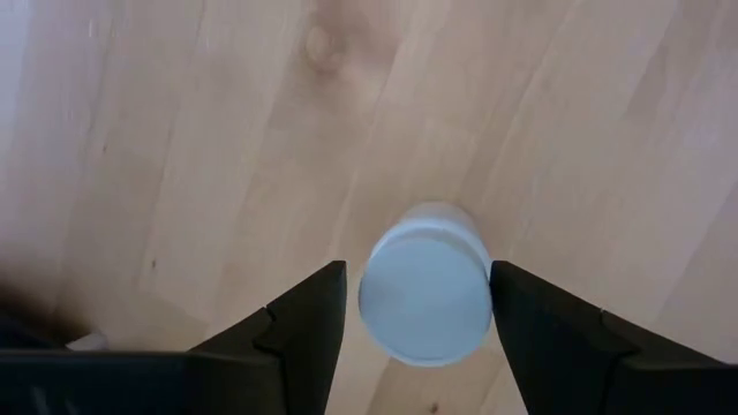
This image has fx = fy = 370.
Question: Give me the range from the camera to the spot at pixel column 363, row 115. [metres]
Answer: 0.166m.

Question: Is the camera more than 0.07m away from the spot at pixel column 513, row 167? Return a boolean.
Answer: True

Question: Where along the depth axis is the spot at pixel column 96, row 247, counting from the camera? [metres]
Answer: 0.198m.

Question: Please report the distance between the lens and the spot at pixel column 188, row 20. [metres]
Answer: 0.173m.

Question: Which would the camera see as farther away: the spot at pixel column 498, row 244 or the spot at pixel column 196, row 312?
Answer: The spot at pixel column 196, row 312.

